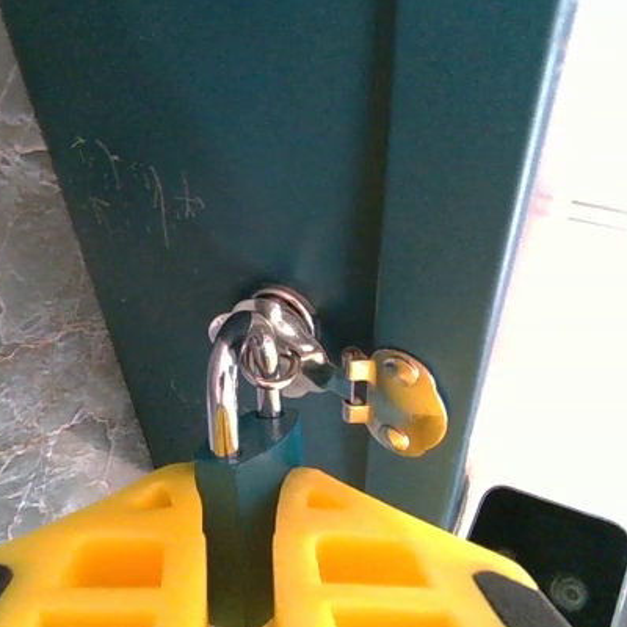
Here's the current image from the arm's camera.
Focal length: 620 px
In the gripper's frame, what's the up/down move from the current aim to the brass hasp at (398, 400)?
Target offset 1.8 cm up.
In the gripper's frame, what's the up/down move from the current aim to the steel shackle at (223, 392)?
Target offset 2.2 cm up.
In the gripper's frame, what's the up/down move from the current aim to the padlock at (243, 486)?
Target offset 1.3 cm up.
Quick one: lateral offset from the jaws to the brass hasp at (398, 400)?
2.2 cm right.
